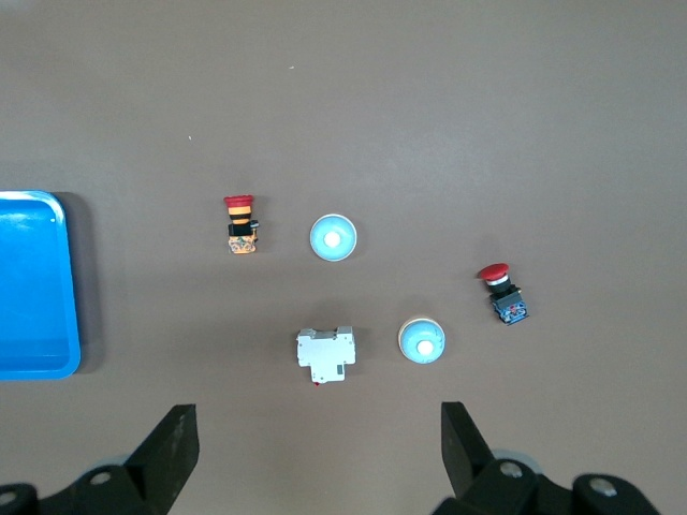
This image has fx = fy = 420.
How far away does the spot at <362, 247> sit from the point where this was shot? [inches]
Maybe 22.7 inches.
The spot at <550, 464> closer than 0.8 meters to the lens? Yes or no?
yes
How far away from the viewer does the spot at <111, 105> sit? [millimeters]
I'd estimate 559 millimeters.
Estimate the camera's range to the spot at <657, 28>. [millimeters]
About 525 millimeters.
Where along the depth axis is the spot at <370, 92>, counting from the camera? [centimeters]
It's roughly 54.8 centimeters from the lens.
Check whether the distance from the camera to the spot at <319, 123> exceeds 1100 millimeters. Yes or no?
no
